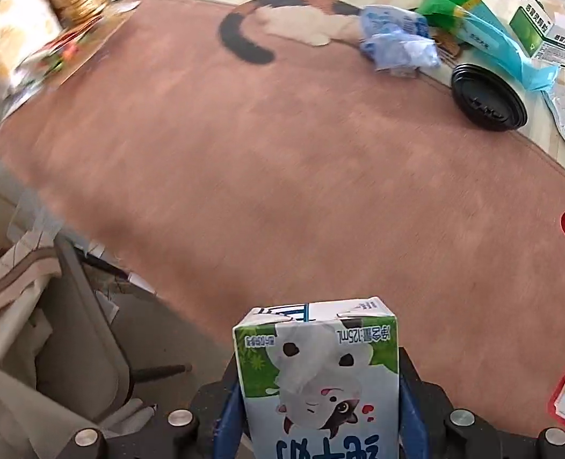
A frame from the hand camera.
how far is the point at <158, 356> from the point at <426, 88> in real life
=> I'd say 39.1 inches.
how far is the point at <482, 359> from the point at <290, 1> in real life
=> I'd say 20.4 inches.
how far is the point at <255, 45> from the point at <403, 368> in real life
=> I'd say 15.8 inches.
